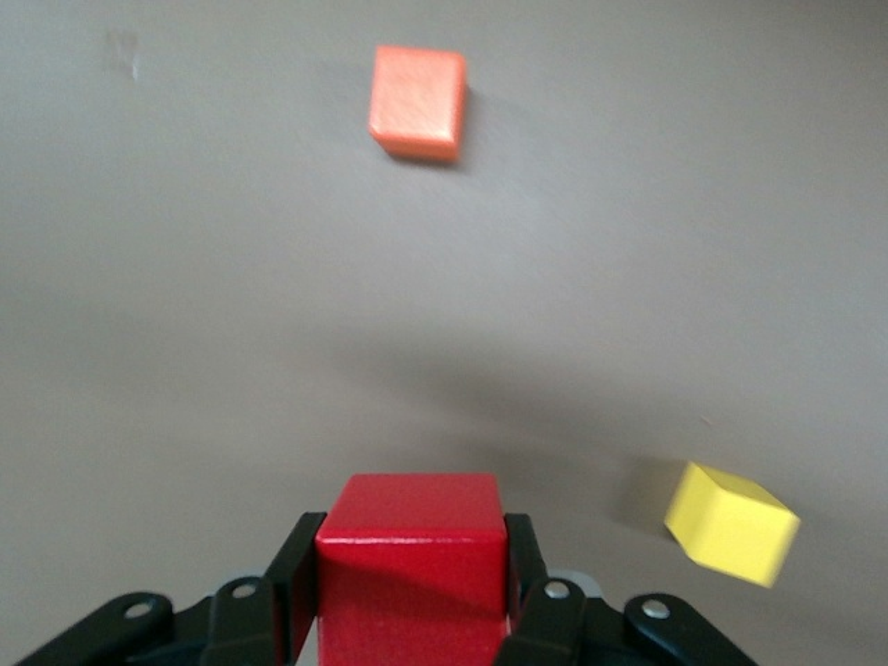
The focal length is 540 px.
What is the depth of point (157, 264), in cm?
37.6
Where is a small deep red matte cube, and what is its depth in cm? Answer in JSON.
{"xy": [411, 544], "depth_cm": 13.5}
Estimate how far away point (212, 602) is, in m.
0.11
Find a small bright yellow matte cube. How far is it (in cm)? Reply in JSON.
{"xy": [729, 523], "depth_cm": 32.5}
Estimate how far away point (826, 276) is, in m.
0.35
